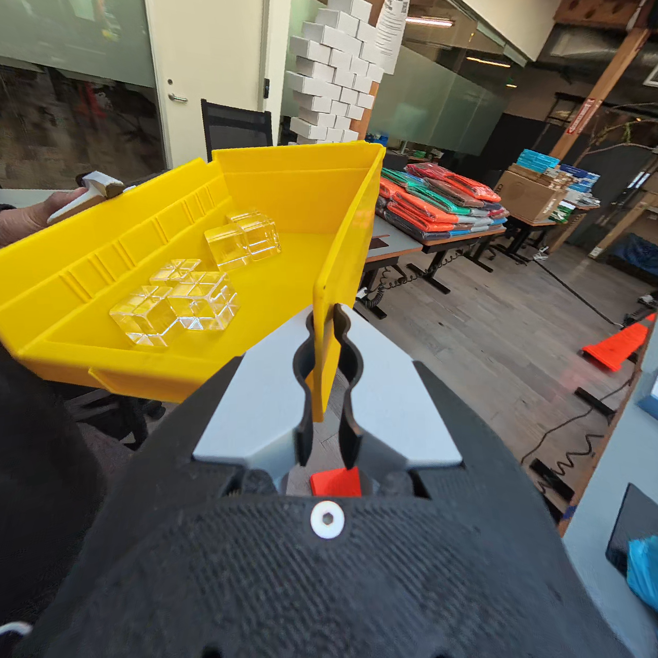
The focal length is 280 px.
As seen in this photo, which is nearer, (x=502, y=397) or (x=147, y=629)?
(x=147, y=629)

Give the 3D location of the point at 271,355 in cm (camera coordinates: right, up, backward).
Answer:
(-2.0, -0.9, -9.5)

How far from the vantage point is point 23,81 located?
2013 mm

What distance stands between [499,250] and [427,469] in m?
5.303

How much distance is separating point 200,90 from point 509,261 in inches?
174.70

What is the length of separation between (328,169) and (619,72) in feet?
22.279

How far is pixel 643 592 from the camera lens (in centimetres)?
47.3

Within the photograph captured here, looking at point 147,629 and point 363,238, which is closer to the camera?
point 147,629

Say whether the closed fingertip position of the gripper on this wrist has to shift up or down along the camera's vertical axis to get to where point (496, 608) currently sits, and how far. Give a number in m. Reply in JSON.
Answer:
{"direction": "down", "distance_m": 0.055}

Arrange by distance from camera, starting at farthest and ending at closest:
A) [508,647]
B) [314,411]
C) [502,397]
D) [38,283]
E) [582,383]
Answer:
[582,383], [502,397], [38,283], [314,411], [508,647]

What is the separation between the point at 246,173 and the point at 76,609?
0.380m

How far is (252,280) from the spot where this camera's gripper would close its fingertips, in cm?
16.2

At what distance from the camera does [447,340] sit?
7.565 feet

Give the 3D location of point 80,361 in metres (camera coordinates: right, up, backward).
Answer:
(-0.142, -0.018, -0.158)

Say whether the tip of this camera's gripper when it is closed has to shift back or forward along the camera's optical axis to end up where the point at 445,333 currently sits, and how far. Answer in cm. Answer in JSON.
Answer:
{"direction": "forward", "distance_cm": 223.8}

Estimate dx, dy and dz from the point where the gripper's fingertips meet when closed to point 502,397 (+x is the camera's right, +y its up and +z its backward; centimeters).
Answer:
(123.3, -50.4, -181.3)

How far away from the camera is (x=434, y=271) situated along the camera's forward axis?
3008mm

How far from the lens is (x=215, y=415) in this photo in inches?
2.91

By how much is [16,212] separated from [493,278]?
412.3 cm

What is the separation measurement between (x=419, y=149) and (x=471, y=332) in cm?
404.4

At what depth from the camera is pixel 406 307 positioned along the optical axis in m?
2.551

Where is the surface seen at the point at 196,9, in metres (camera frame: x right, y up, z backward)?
(-1.064, 2.569, -2.217)

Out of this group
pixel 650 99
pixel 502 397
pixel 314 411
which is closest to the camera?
pixel 314 411

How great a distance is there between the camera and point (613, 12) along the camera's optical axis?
12.947 ft

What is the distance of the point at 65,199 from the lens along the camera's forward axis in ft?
0.737

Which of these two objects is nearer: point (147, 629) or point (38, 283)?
point (147, 629)

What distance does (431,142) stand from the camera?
4.827 metres
